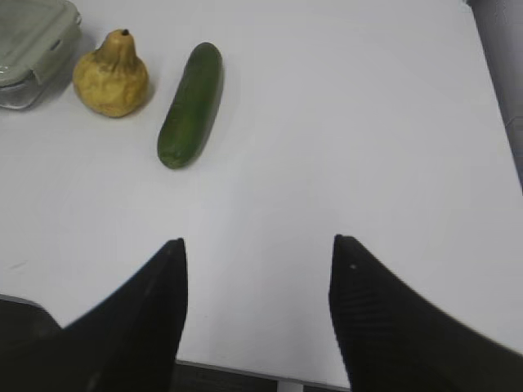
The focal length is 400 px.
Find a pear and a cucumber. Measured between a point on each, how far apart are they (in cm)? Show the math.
Pear: at (111, 75), depth ≈ 38.6 cm
Cucumber: at (189, 103), depth ≈ 40.0 cm
Gap in the image plane ≈ 7.6 cm
Depth gap = 40.0 − 38.6 = 1.4 cm
Distance = √(gap in the image plane² + depth gap²) = √(7.6² + 1.4²) = 7.7 cm
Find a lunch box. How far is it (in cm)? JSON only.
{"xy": [29, 49], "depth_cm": 38.9}
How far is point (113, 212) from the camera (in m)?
0.366
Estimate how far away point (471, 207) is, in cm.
41.9
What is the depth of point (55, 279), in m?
0.325
